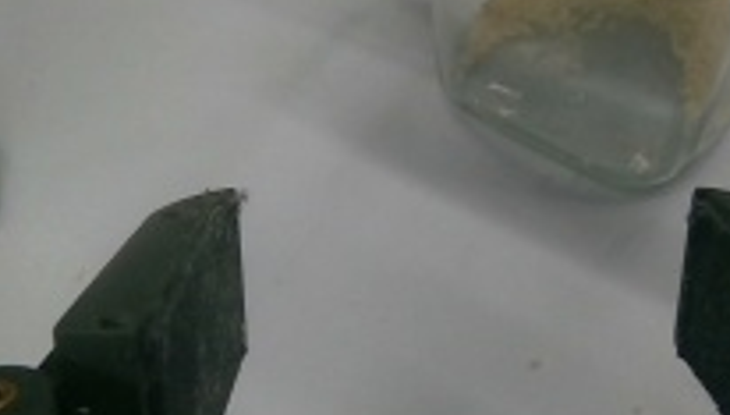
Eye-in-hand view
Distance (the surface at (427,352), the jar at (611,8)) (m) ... 0.08
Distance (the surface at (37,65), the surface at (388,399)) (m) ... 0.15
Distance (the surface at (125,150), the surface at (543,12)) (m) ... 0.12
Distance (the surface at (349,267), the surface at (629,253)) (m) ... 0.06
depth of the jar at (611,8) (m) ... 0.15
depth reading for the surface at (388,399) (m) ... 0.16
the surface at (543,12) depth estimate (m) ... 0.16
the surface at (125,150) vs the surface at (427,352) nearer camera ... surface at (427,352)
